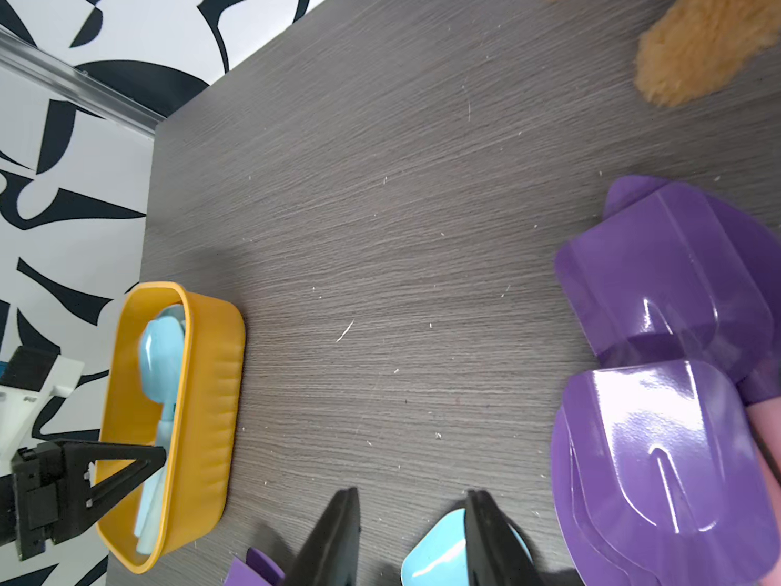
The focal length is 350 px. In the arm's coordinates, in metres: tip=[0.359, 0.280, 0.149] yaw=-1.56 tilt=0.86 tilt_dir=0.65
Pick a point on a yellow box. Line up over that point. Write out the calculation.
Yellow box: pixel (200, 454)
Spot straight below the gripper: (552, 440)
Offset right in the picture ≈ -0.297 m
Offset up in the picture ≈ -0.032 m
Picture right, in the arm's axes = (cos(yaw), sin(yaw)) = (cos(-1.56), sin(-1.56)) = (0.011, -1.000)
Picture up, in the arm's axes = (-sin(yaw), cos(yaw)) = (1.000, 0.011)
Move = offset right × picture right + offset up × picture up = -0.297 × (0.011, -1.000) + (-0.032) × (1.000, 0.011) = (-0.035, 0.297) m
Target = tip + move = (0.359, 0.280) + (-0.035, 0.297) = (0.324, 0.577) m
Length of the move = √((-0.035)² + 0.297²) = 0.299 m
Lined up to begin with (within 0.02 m)? 0.299 ≥ 0.02, so no
